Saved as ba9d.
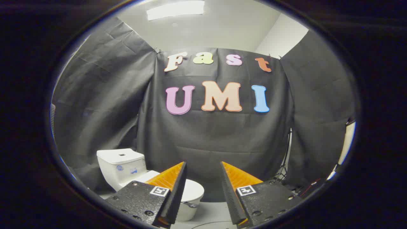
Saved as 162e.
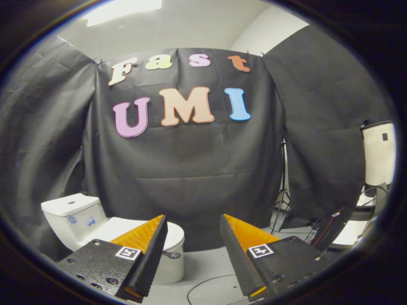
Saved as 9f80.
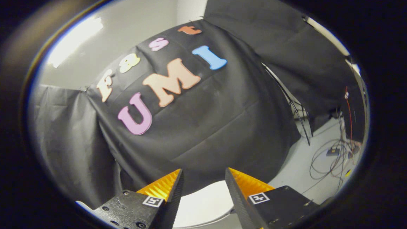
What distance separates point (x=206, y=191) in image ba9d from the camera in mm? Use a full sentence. Point (x=206, y=191) in image ba9d lies at roughly 653 millimetres from the camera.
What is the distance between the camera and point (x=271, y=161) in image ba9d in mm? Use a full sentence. The scene depth at point (x=271, y=161) in image ba9d is 693 millimetres.
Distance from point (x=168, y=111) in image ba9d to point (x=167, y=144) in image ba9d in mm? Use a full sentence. Point (x=168, y=111) in image ba9d lies at a distance from point (x=167, y=144) in image ba9d of about 303 millimetres.
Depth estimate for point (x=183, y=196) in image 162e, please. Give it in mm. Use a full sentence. Point (x=183, y=196) in image 162e appears at a camera distance of 749 millimetres.
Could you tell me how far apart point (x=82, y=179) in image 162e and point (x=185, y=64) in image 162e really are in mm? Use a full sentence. Measured in 3D, the distance from point (x=82, y=179) in image 162e to point (x=185, y=64) in image 162e is 1242 millimetres.
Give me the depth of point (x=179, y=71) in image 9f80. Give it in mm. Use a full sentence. Judging by eye, point (x=179, y=71) in image 9f80 is 717 millimetres from the camera.
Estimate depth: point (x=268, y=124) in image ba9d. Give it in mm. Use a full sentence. Seen from the camera, point (x=268, y=124) in image ba9d lies at a depth of 735 millimetres.
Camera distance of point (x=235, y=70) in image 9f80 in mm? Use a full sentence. Point (x=235, y=70) in image 9f80 is at a depth of 681 millimetres.
